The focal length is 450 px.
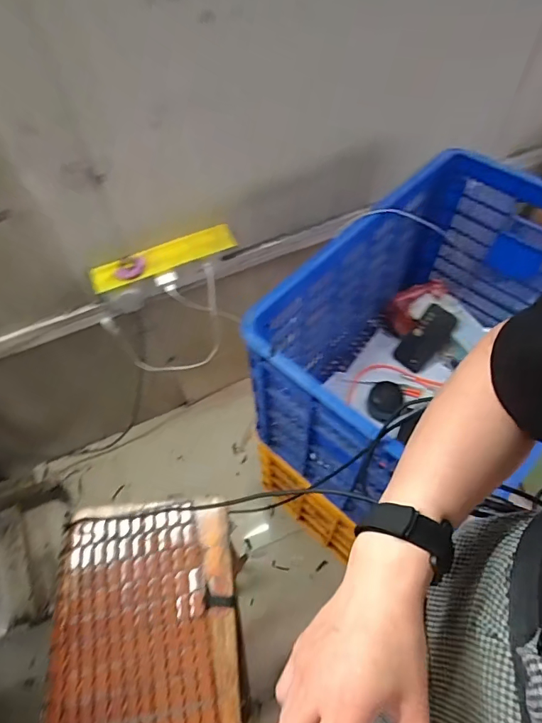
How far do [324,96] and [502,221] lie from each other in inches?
26.40

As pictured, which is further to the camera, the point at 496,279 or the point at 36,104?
the point at 496,279

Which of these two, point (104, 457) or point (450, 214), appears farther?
point (104, 457)

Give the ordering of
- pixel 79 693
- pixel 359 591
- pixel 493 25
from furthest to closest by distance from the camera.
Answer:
1. pixel 493 25
2. pixel 79 693
3. pixel 359 591

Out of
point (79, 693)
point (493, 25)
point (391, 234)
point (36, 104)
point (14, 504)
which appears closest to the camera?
point (79, 693)

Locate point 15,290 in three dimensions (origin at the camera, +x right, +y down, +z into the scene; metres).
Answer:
(-0.489, -0.136, 0.846)

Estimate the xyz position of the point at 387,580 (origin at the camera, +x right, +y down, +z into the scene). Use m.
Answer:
(0.073, 0.139, 0.281)

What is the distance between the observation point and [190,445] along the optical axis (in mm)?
1317

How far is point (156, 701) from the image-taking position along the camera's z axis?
53.0cm

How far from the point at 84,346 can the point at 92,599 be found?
2.317 ft

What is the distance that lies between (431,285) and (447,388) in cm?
77.1

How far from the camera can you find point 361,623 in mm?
268

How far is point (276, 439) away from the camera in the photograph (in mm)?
887

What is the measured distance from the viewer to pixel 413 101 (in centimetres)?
134.0

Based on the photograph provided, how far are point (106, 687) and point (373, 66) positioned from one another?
1376mm

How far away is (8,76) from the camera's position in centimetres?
58.9

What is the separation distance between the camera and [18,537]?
3.759ft

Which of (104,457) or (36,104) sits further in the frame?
(104,457)

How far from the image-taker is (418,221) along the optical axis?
852 millimetres

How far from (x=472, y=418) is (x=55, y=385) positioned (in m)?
1.124

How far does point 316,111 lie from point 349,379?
2.827ft

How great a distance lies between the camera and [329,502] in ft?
2.891

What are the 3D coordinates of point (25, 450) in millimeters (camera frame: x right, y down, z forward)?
(-687, 250, 1215)
